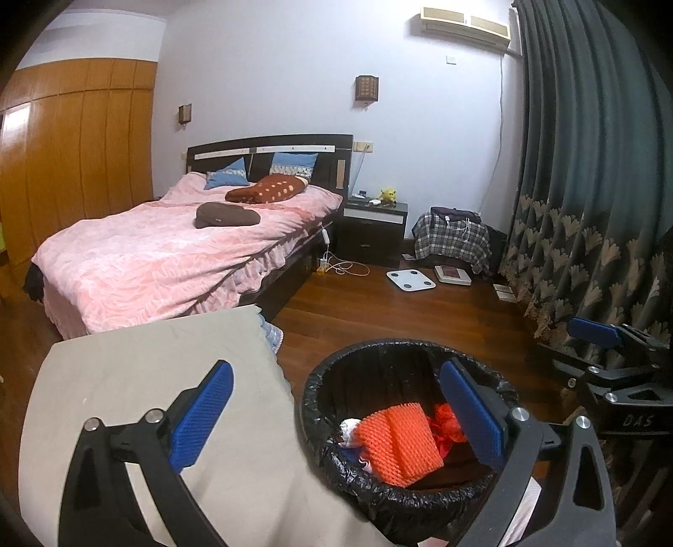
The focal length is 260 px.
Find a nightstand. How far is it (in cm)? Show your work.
Position in the image: (372, 230)
Endpoints: (334, 226), (404, 236)
Apparent size = √((404 − 334)² + (236 − 226)²) = 71 px
Physical size ≈ 53.7 cm
Depth = focal length × physical size / apparent size = 260 × 53.7 / 71 = 196.6 cm
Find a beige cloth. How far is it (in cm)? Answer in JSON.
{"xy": [147, 378], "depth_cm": 33.5}
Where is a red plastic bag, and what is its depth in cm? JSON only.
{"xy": [449, 424], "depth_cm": 36.2}
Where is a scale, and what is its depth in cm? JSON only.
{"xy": [409, 280], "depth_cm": 180.8}
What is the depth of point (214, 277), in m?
0.84
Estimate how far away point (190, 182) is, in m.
2.10
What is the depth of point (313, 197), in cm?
179.3
